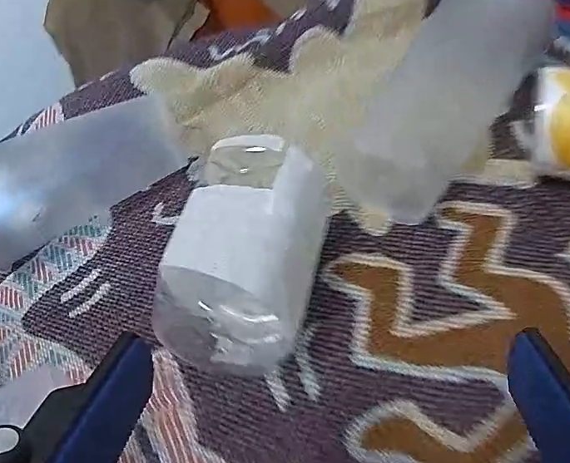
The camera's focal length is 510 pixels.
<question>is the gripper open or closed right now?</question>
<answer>The gripper is open, with its two fingers spread wide apart.</answer>
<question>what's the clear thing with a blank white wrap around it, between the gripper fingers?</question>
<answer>a clear bottle or jar</answer>
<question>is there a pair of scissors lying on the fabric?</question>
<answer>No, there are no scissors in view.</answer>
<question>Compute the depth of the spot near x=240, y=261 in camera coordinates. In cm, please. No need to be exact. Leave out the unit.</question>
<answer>21</answer>
